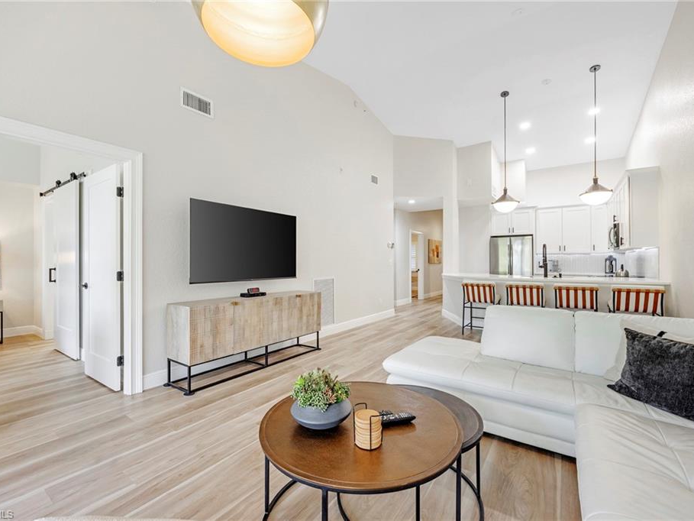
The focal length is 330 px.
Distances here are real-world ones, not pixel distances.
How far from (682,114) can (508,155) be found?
4534 millimetres

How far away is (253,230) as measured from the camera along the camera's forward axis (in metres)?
3.76

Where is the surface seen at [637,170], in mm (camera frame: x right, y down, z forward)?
(3618, -1118, 4018)

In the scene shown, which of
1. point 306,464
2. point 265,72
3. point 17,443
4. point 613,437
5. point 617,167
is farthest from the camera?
point 617,167

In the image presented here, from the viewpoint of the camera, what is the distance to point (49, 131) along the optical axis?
8.05 ft

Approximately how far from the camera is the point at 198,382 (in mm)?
3216

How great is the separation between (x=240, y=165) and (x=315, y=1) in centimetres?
284

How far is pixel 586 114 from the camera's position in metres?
5.36

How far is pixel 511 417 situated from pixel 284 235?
3093 millimetres

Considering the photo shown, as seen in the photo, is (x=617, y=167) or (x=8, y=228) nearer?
(x=8, y=228)

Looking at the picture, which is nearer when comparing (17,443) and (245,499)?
(245,499)

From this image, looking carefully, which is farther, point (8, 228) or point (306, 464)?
point (8, 228)

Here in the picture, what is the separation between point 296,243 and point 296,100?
78.6 inches

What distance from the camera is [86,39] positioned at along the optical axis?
2642 mm

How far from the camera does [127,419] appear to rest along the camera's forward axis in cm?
249

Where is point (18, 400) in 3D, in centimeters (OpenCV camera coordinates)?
(-277, 118, 277)

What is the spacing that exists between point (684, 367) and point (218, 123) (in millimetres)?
4210

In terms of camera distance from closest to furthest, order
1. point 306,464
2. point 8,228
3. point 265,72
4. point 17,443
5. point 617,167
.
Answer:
point 306,464, point 17,443, point 265,72, point 8,228, point 617,167

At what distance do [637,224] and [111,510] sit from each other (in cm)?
577

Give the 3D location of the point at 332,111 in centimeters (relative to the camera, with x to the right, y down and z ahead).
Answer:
(-23, -238, 519)

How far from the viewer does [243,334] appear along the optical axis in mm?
3361

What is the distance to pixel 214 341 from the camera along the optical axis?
3.10 m

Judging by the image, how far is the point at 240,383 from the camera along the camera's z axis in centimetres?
320
